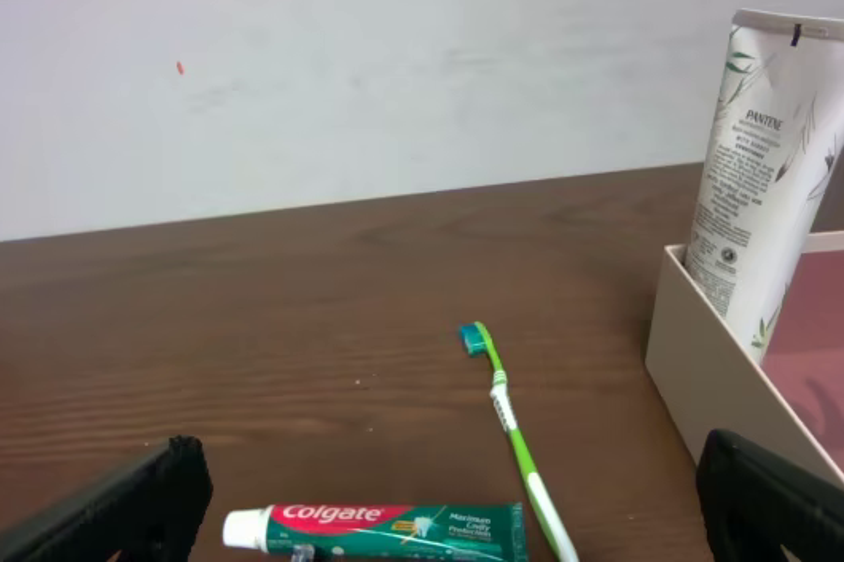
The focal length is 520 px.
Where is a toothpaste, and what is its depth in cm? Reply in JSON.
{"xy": [445, 530], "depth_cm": 24.3}
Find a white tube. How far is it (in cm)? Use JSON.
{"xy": [803, 59], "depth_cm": 20.7}
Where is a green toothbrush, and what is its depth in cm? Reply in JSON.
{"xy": [476, 338], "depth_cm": 37.5}
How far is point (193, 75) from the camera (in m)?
0.533
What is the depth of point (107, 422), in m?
0.346
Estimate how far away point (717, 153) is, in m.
0.252
